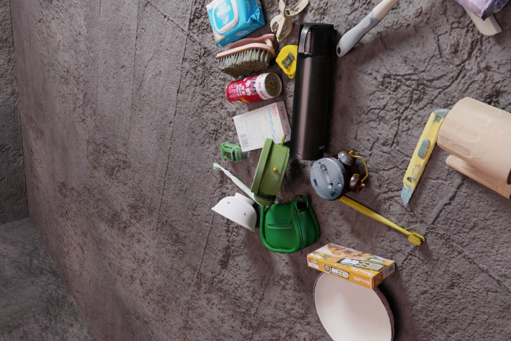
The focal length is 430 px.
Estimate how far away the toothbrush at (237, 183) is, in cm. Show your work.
Edge pixels: (212, 164), (255, 198)
Real size across the view ~ 13.5 cm
Size in the image = sqrt((255 - 212)**2 + (198 - 164)**2) = 55 px
Distance from the camera = focal length * real size / size in the image = 430 * 13.5 / 55 = 105.5 cm
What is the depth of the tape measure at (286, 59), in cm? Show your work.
Edge pixels: (293, 44), (290, 78)
Real size across the view ~ 6.6 cm
Size in the image = sqrt((293 - 290)**2 + (78 - 44)**2) = 34 px
Distance from the camera = focal length * real size / size in the image = 430 * 6.6 / 34 = 83.5 cm
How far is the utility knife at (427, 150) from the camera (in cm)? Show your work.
Edge pixels: (442, 108), (403, 202)
Real size across the view ~ 16.3 cm
Size in the image = sqrt((442 - 403)**2 + (202 - 108)**2) = 102 px
Distance from the camera = focal length * real size / size in the image = 430 * 16.3 / 102 = 68.7 cm
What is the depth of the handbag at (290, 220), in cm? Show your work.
Edge pixels: (259, 225), (319, 225)
Real size across the view ~ 13.1 cm
Size in the image = 319 - 259 = 60 px
Distance from the camera = focal length * real size / size in the image = 430 * 13.1 / 60 = 93.9 cm
